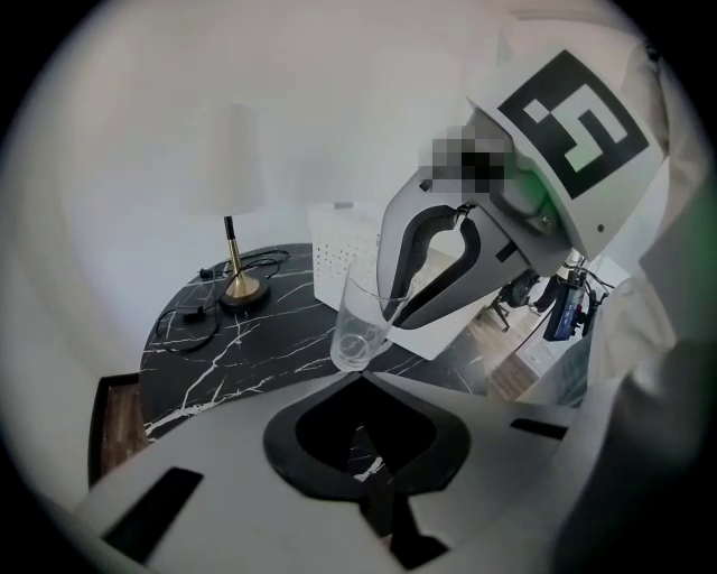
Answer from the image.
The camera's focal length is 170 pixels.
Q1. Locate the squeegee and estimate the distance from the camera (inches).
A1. no squeegee in this image

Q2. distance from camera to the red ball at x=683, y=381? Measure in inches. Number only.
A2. not in view

